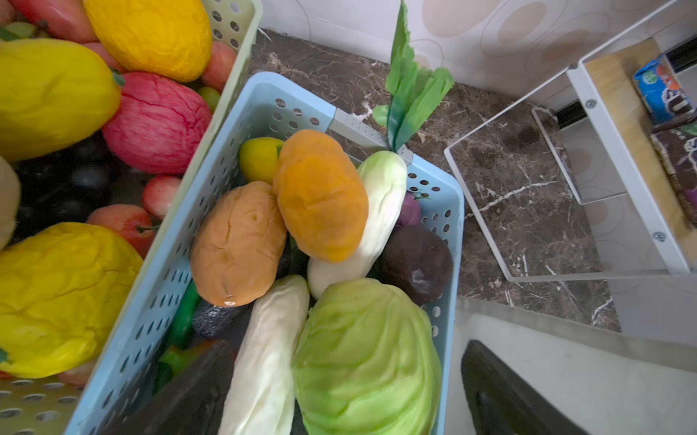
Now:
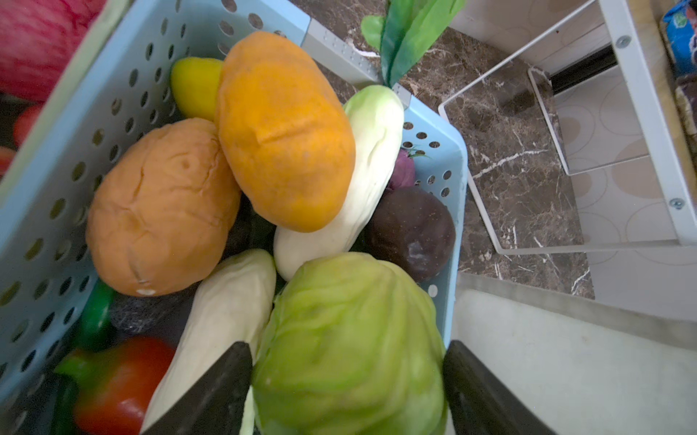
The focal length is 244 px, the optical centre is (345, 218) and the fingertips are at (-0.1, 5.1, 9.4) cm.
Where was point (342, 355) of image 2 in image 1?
[352, 346]
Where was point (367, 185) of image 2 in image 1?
[379, 225]
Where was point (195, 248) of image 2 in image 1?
[260, 274]
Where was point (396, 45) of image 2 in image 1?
[398, 123]
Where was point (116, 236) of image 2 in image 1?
[214, 266]
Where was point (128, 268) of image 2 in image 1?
[221, 287]
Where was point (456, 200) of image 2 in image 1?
[455, 235]
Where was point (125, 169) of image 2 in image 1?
[218, 221]
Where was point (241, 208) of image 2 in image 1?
[285, 245]
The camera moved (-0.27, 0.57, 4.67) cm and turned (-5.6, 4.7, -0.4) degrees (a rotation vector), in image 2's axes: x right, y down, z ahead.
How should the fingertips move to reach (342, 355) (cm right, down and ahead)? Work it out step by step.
Same point in image 1: (352, 346)
Lens distortion: small, but non-square pixels can throw off triangulation
Estimated depth ≈ 7.5 cm
Right of the camera ≈ -0.1 cm
Down from the camera ≈ 3.9 cm
From the fingertips = (right, down, depth) - fingertips = (-0.1, 3.9, 7.5) - (-0.1, 5.1, 9.4) = (0.0, -1.2, -1.9) cm
Between the fingers? no
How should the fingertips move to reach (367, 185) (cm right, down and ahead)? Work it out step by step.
Same point in image 1: (379, 225)
Lens distortion: small, but non-square pixels can throw off triangulation
Estimated depth ≈ 14.4 cm
Right of the camera = (x - centre x) · depth / focal length = (367 - 345) · 14.4 / 244 = 1.3 cm
Down from the camera = (y - centre y) · depth / focal length = (185 - 218) · 14.4 / 244 = -1.9 cm
From the fingertips = (right, down, depth) - fingertips = (1.3, -1.9, 14.4) - (-0.1, 5.1, 9.4) = (1.4, -7.0, 5.0) cm
Between the fingers? no
